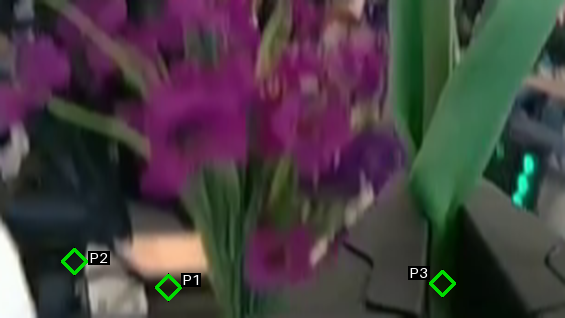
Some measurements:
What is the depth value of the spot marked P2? The spot marked P2 lies at roughly 58 cm from the camera.
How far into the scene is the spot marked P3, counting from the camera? The camera is separated from the spot marked P3 by 9 cm.
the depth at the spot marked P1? From the lens, the spot marked P1 is about 69 cm away.
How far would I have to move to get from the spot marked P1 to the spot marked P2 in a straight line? Measured in 3D, the distance from the spot marked P1 to the spot marked P2 is 13 cm.
